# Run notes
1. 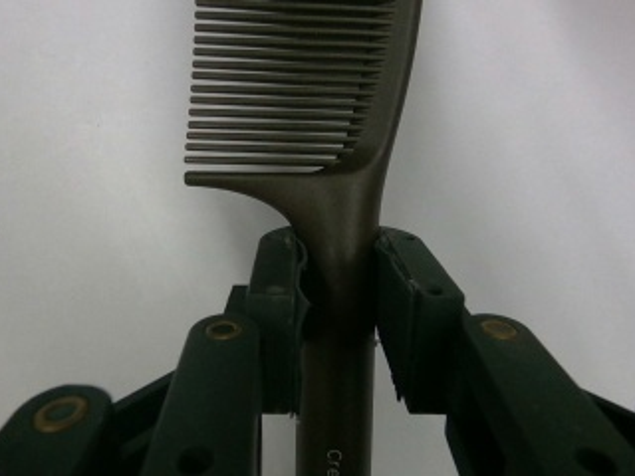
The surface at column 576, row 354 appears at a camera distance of 14.1 cm.
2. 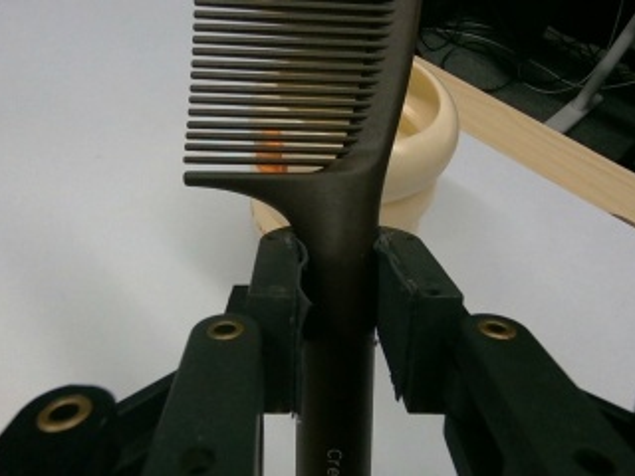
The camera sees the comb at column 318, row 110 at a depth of 9.5 cm.
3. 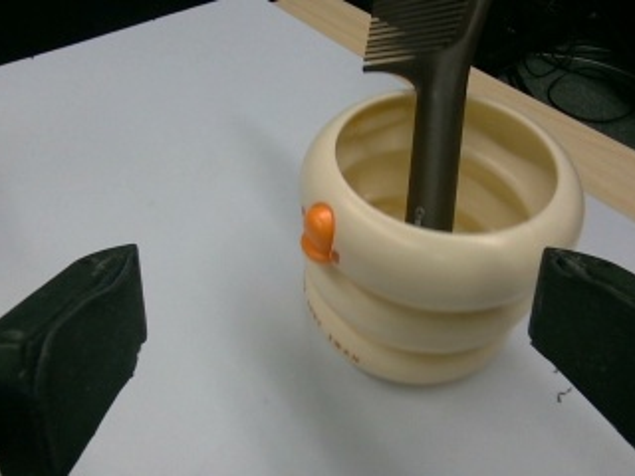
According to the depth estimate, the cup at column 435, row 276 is 13.6 cm from the camera.
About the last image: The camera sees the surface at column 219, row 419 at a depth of 19.3 cm.
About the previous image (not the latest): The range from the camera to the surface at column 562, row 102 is 154.3 cm.
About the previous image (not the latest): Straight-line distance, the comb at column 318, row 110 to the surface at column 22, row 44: 40.0 cm.
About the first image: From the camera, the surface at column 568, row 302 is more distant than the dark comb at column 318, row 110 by 4.3 cm.
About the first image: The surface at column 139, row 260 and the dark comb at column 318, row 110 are 6.9 cm apart.
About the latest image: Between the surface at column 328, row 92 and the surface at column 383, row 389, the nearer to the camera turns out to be the surface at column 383, row 389.
